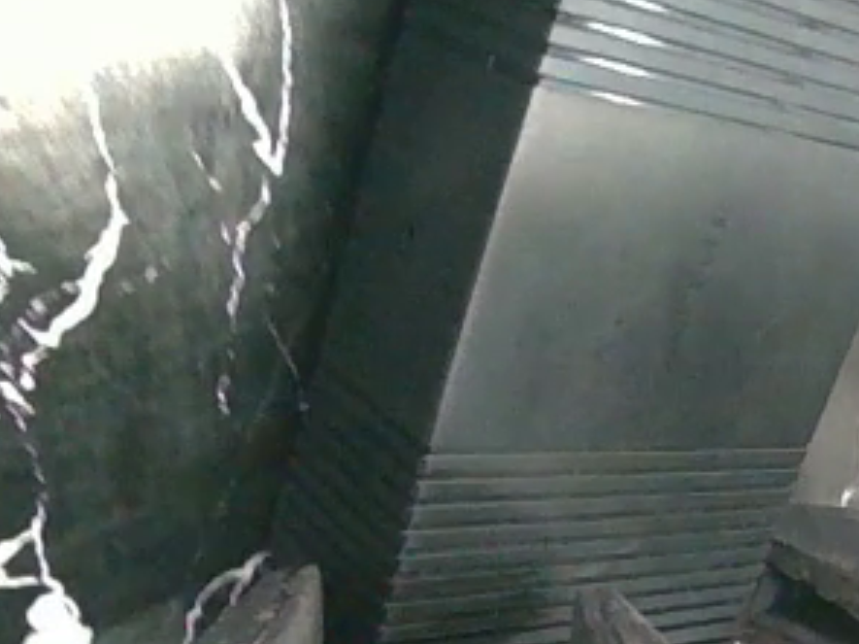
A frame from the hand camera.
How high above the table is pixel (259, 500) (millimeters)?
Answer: 0 mm
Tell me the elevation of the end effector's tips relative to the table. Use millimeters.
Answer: 24 mm
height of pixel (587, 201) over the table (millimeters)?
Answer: 25 mm
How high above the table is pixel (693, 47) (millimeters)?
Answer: 26 mm
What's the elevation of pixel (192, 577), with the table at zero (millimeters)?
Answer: 0 mm
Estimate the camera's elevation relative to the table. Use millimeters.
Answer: 113 mm
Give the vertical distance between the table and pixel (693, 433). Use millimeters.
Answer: 27 mm
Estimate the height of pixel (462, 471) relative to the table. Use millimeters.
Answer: 26 mm
